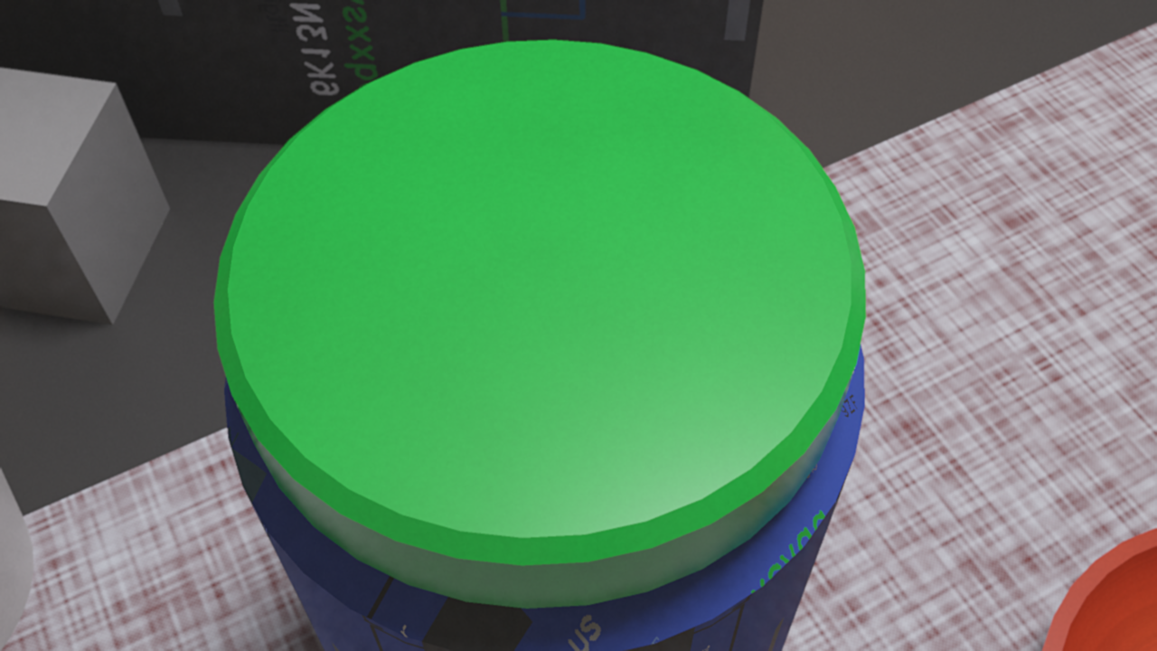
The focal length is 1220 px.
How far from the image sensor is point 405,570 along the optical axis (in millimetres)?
127

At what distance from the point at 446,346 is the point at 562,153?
30 millimetres

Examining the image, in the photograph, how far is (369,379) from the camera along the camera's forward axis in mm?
129

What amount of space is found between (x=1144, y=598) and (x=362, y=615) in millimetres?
157

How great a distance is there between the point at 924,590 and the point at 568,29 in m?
0.14

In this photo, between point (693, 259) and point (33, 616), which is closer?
point (693, 259)

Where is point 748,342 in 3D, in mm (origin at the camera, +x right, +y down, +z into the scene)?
(18, 2, 132)

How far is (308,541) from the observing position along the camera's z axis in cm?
13.8

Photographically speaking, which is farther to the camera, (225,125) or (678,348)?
(225,125)

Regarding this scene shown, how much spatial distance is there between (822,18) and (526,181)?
0.21 m

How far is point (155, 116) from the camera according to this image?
301 mm

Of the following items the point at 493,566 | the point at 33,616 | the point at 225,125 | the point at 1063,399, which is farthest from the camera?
the point at 225,125

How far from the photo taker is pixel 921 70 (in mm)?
322

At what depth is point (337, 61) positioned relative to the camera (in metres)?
0.28

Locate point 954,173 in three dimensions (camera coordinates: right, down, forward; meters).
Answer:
(0.092, -0.037, 0.299)

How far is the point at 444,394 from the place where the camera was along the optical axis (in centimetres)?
12.8

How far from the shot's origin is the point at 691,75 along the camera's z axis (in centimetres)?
15.5

